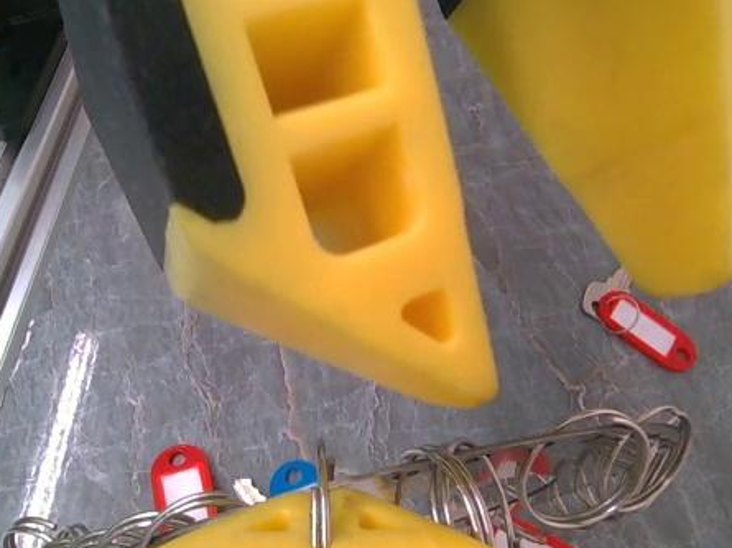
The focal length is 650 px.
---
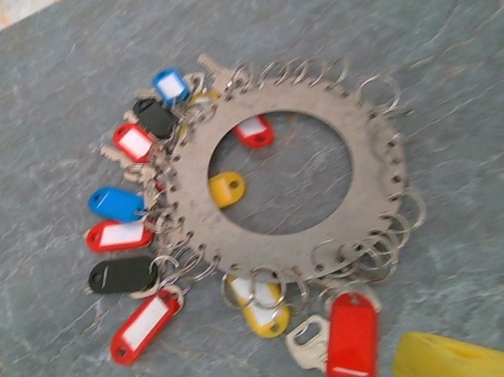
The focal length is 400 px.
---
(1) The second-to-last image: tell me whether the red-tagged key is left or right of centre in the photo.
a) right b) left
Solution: a) right
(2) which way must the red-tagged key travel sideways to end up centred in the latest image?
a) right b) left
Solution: b) left
